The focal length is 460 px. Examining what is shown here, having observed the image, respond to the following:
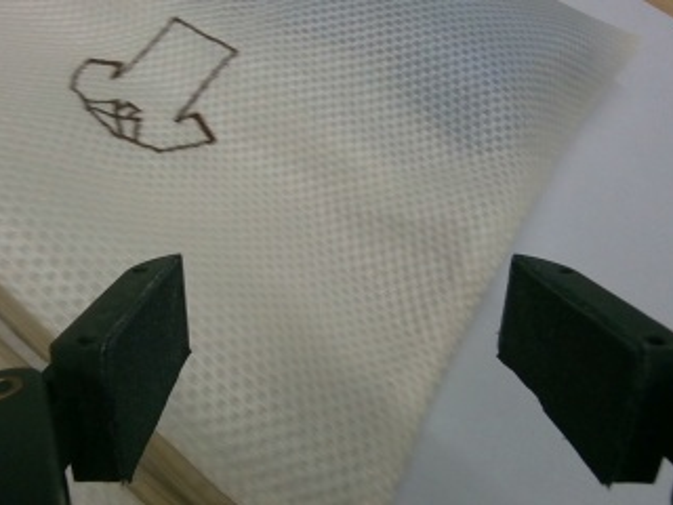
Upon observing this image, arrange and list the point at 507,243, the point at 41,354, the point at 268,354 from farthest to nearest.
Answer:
the point at 507,243
the point at 268,354
the point at 41,354

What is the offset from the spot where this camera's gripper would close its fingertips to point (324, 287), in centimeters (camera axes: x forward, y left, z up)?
(4.2, 0.5, -0.5)

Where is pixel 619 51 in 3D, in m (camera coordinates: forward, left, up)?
(0.234, -0.140, 0.100)

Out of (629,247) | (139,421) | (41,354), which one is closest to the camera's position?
(139,421)

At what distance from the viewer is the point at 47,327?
108 mm

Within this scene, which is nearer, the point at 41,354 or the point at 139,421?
the point at 139,421

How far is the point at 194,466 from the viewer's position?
0.325 ft

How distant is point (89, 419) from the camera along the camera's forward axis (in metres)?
0.064

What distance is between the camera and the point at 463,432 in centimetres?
14.6

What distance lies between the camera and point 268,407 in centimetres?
13.0

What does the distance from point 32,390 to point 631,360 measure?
0.085m

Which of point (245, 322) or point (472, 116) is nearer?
point (245, 322)

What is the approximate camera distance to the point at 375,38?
0.192 m

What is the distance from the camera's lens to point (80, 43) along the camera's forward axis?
178mm

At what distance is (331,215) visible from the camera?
0.554 feet

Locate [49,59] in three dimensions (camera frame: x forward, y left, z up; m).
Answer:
(0.171, 0.112, 0.075)

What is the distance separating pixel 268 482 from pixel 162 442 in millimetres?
38

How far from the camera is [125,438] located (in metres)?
0.068

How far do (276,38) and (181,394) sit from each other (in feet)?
0.497

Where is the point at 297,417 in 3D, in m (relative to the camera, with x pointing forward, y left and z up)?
(0.131, 0.011, -0.048)

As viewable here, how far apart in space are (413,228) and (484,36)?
0.095m

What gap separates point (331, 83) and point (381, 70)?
0.022m

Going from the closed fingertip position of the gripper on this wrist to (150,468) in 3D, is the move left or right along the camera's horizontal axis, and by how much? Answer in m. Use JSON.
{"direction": "left", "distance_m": 0.040}

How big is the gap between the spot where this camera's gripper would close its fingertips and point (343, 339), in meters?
0.041

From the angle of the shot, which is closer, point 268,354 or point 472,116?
point 268,354

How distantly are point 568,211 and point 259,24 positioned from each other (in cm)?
15.7

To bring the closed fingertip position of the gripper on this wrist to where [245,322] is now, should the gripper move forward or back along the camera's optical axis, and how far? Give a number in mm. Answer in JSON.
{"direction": "forward", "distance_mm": 28}
